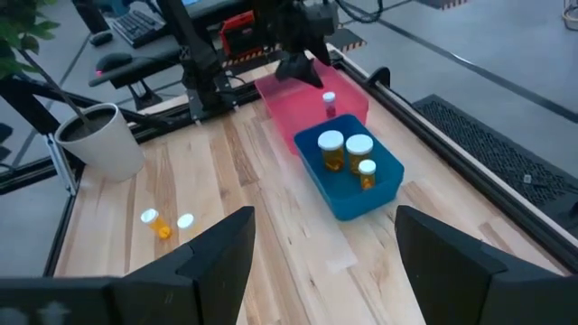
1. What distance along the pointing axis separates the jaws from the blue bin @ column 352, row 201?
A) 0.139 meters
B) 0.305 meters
B)
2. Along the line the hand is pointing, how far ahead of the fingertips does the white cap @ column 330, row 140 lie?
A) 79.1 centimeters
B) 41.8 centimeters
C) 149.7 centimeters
B)
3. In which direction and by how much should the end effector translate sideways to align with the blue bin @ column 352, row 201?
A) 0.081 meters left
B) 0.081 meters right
B)
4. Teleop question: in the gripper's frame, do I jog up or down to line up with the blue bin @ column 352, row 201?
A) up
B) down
B)
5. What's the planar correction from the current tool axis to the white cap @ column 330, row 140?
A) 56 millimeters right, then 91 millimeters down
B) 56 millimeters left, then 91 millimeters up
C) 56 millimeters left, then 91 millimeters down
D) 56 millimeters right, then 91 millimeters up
A)
